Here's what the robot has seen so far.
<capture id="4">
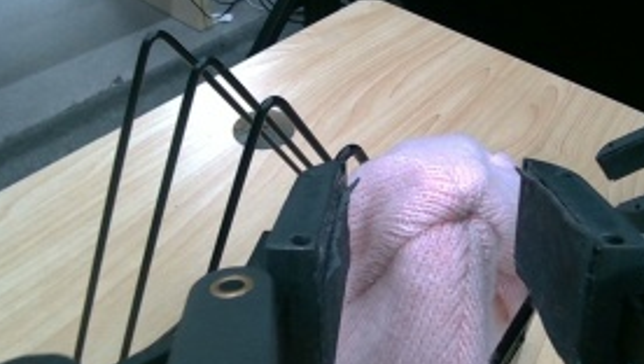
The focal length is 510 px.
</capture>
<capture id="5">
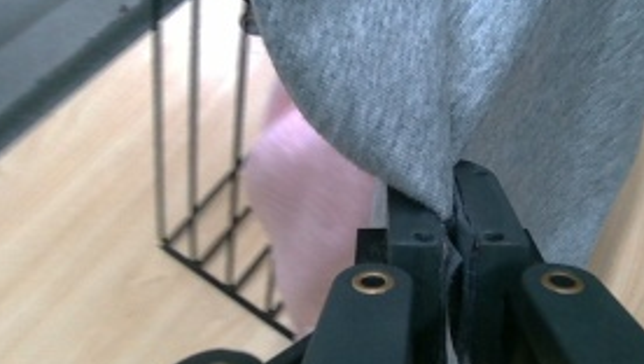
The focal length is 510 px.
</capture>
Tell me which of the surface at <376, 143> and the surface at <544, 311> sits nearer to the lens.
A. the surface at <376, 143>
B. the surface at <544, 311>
B
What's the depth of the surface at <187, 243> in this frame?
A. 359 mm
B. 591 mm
A
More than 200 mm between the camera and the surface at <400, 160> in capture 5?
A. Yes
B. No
B
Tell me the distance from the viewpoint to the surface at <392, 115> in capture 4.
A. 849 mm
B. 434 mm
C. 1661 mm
B
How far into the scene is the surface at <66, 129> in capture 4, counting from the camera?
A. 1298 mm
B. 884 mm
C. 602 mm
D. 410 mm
A
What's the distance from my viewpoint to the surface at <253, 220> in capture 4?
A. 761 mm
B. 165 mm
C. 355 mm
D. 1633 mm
C
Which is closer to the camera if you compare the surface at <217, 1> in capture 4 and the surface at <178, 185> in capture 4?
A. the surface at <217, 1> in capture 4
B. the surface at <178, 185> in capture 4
B
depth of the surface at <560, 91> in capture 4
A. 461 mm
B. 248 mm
A
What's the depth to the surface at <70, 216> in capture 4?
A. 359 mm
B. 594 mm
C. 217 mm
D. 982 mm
A
